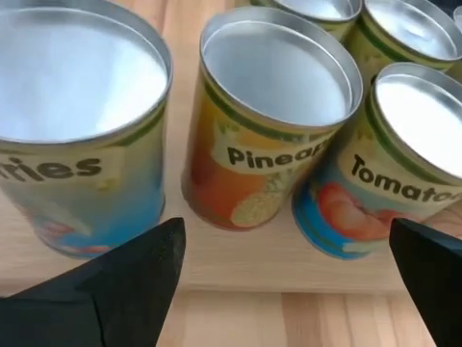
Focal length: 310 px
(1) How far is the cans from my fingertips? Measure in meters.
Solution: Approximately 0.036 m.
